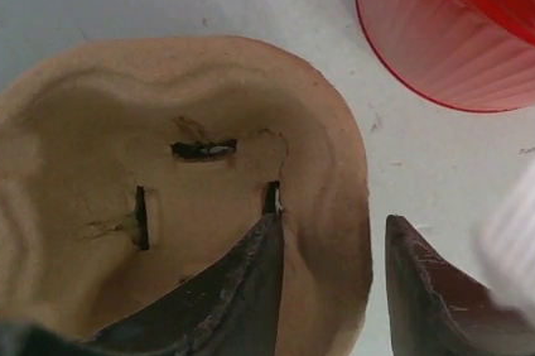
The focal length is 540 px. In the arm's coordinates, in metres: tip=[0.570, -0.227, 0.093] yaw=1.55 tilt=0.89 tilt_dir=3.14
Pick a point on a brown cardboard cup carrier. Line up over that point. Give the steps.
Brown cardboard cup carrier: pixel (116, 172)
Where the gripper would land: (332, 225)
Error right in the image ≈ -0.072 m
Error up in the image ≈ 0.013 m
Image right, in the arm's axes = (cos(yaw), sin(yaw)) = (cos(1.55), sin(1.55)) = (0.021, 1.000)
Image up, in the arm's axes = (-sin(yaw), cos(yaw)) = (-1.000, 0.021)
Move = error right × image right + error up × image up = -0.072 × (0.021, 1.000) + 0.013 × (-1.000, 0.021) = (-0.015, -0.072) m
New position = tip + move = (0.570, -0.227) + (-0.015, -0.072) = (0.555, -0.299) m
Length of the move = √((-0.015)² + (-0.072)²) = 0.074 m
Already lined up (within 0.02 m)? 0.074 ≥ 0.02, so no
